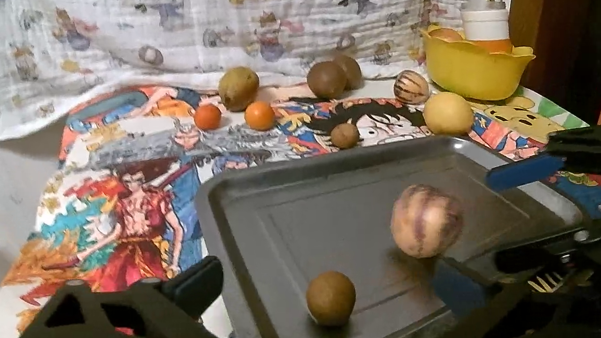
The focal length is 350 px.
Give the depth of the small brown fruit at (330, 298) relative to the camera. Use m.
0.173 m
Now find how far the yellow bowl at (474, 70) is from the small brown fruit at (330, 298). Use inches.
18.3 in
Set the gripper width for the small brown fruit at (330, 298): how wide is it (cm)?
2.7 cm
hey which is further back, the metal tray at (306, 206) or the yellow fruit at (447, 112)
the yellow fruit
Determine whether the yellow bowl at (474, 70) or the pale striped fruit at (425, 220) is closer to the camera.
the pale striped fruit
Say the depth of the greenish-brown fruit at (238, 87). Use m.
0.426 m
